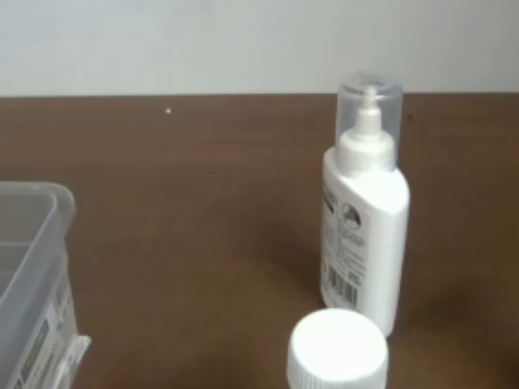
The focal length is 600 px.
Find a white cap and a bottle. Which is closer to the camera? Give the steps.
White cap: pixel (338, 355), depth ~ 17.6 cm
Bottle: pixel (367, 191), depth ~ 28.1 cm
Depths: 17.6 < 28.1
Closer: white cap
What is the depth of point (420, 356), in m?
0.316
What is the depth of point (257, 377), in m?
0.309
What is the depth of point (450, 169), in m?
0.485
